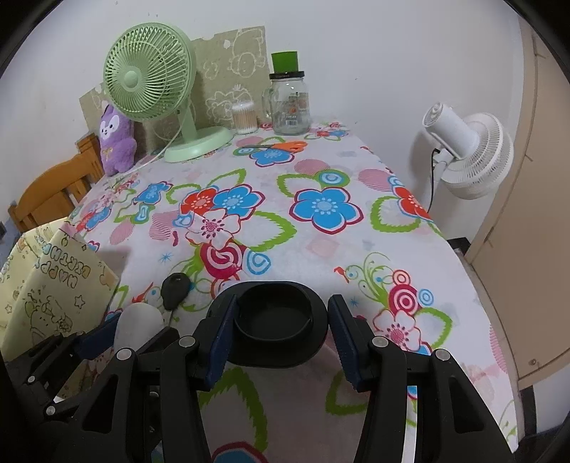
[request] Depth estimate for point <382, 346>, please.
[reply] 7.0 centimeters
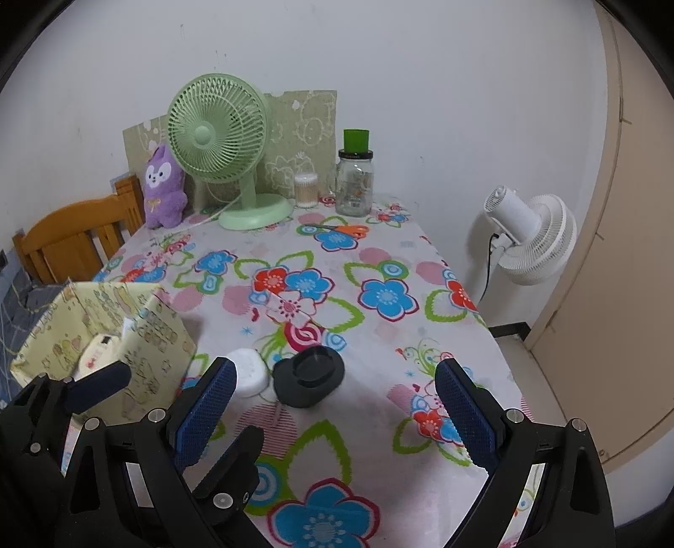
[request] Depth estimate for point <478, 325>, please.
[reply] 30.0 centimeters
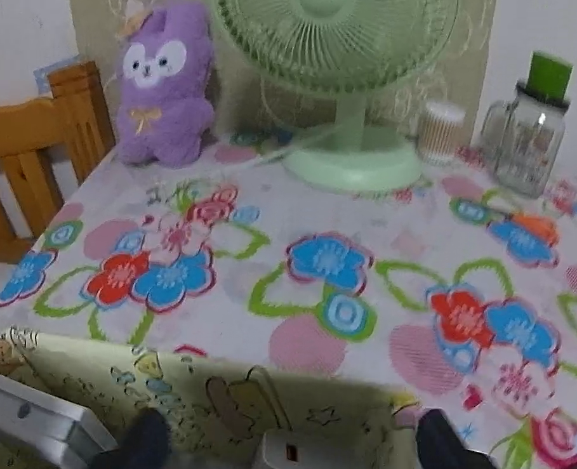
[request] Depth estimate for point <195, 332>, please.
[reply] 27.4 centimeters
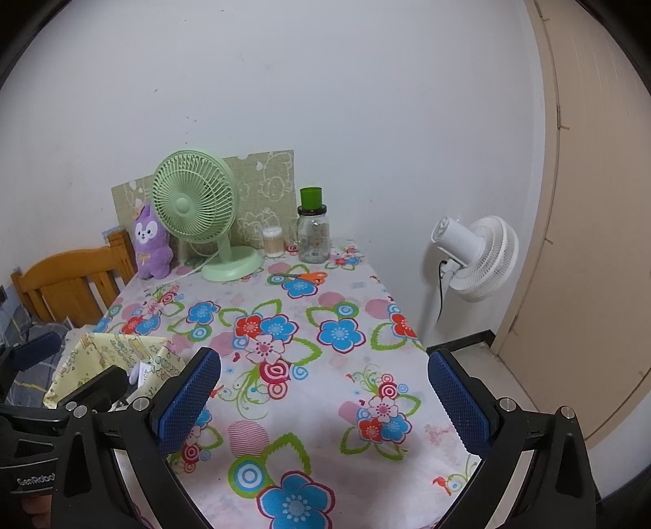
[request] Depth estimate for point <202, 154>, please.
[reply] 40.2 centimeters
